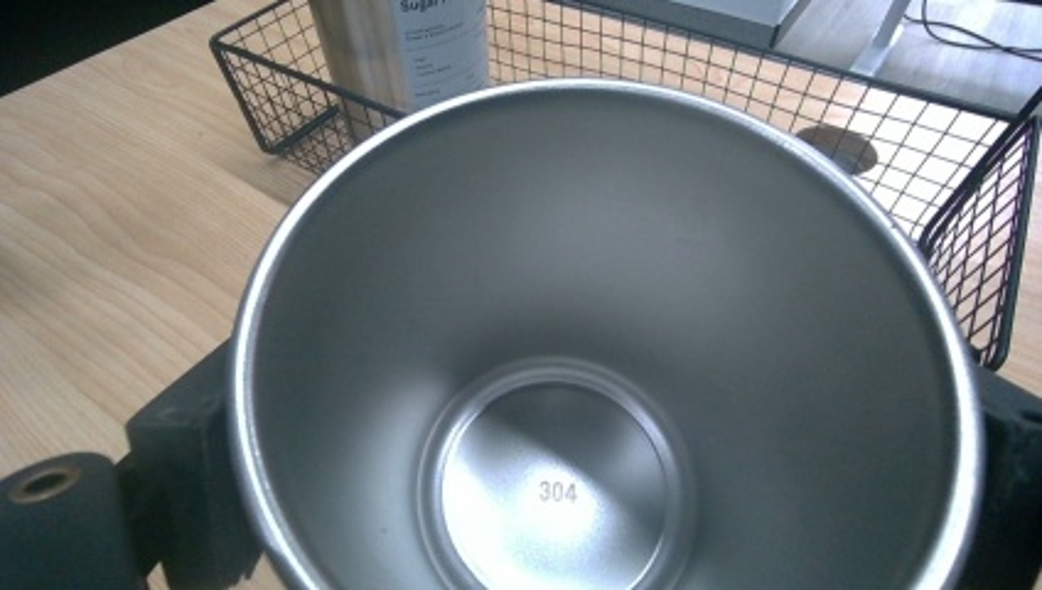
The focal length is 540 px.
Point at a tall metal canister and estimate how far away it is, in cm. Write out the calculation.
Location: (399, 50)
Opposite edges: (325, 56), (487, 56)
Size in pixels = 487 - 325 = 162 px
True size ≈ 8.0 cm
Depth = focal length · true size / size in pixels = 540 · 8.0 / 162 = 26.7 cm
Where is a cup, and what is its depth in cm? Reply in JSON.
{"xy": [615, 357], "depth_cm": 11.7}
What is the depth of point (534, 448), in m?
0.116
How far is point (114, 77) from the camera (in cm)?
42.6
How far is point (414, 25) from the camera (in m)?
0.239
